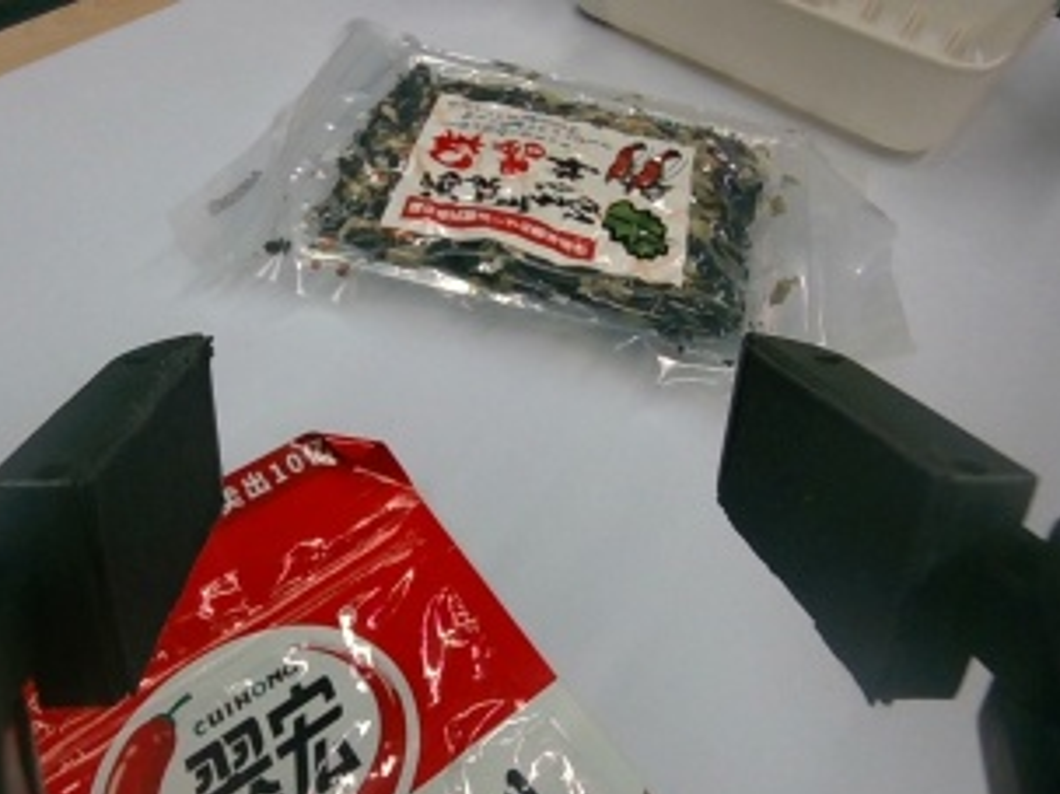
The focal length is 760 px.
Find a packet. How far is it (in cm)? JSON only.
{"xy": [491, 183], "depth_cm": 31.6}
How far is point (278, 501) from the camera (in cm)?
22.3
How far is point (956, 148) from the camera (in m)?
0.382
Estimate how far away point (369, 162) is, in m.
0.323
